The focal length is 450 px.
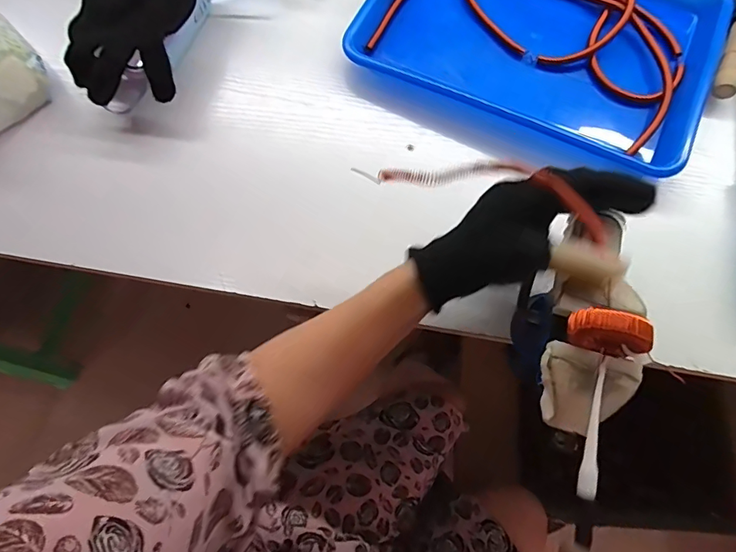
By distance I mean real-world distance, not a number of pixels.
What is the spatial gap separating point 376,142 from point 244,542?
0.346m

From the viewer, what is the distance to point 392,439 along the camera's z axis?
0.565 meters

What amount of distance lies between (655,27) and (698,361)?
0.327 metres

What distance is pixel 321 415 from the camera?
1.054 feet

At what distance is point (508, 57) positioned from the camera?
0.458 meters

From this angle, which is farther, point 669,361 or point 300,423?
point 669,361

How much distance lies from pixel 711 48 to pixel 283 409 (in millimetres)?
513

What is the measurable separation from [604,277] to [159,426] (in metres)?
0.285

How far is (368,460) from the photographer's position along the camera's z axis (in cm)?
53.9

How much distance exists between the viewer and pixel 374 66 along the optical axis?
17.80 inches

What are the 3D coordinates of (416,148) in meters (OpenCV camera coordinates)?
(0.046, -0.122, 0.428)

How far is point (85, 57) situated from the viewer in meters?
0.406

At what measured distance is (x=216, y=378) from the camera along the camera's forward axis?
1.004 feet

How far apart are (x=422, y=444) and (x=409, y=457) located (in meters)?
0.025

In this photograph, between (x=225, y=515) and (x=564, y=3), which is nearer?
(x=225, y=515)

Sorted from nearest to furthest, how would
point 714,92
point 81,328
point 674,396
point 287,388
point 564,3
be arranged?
point 287,388
point 714,92
point 564,3
point 674,396
point 81,328

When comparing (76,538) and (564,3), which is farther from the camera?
(564,3)

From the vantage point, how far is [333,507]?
0.502m

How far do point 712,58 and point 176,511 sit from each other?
567 mm

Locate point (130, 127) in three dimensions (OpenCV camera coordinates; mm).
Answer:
(-236, -148, 442)

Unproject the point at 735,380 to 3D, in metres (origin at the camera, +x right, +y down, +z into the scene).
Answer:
(0.291, 0.083, 0.359)

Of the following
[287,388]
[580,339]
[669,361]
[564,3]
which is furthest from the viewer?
[564,3]

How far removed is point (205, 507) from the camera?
0.810 ft
